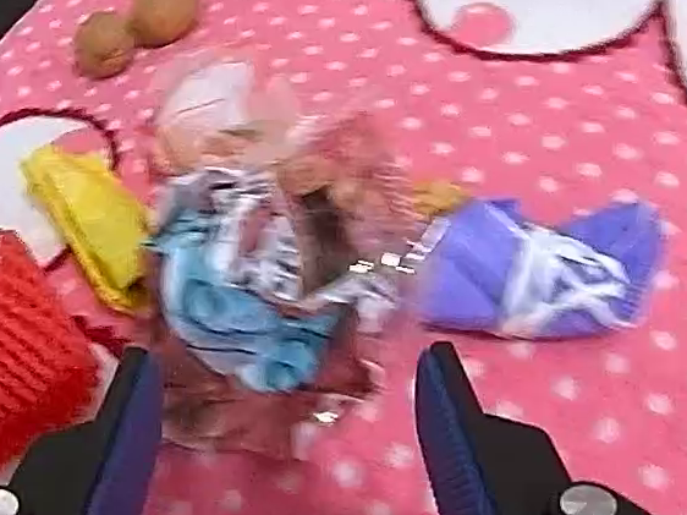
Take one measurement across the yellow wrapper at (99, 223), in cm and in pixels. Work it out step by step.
Physical size ~ 3.3 cm
Opposite edges: (65, 246), (138, 198)
Size in the image = sqrt((138 - 65)**2 + (246 - 198)**2) = 87 px
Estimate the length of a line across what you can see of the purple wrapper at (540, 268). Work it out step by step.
Physical size ~ 3.3 cm
Opposite edges: (540, 224), (540, 340)
Size in the image = 340 - 224 = 116 px
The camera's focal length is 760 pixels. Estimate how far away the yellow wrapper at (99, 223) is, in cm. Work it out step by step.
Distance from the camera = focal length * physical size / size in the image = 760 * 3.3 / 87 = 28.8 cm
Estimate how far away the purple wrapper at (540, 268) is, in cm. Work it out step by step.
Distance from the camera = focal length * physical size / size in the image = 760 * 3.3 / 116 = 21.6 cm
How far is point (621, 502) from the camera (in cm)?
7.5
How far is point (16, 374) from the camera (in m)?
0.225
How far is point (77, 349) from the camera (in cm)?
22.6
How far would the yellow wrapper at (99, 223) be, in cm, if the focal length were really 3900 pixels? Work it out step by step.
Distance from the camera = focal length * physical size / size in the image = 3900 * 3.3 / 87 = 147.9 cm
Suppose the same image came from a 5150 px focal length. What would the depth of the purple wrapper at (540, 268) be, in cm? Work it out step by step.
Distance from the camera = focal length * physical size / size in the image = 5150 * 3.3 / 116 = 146.5 cm
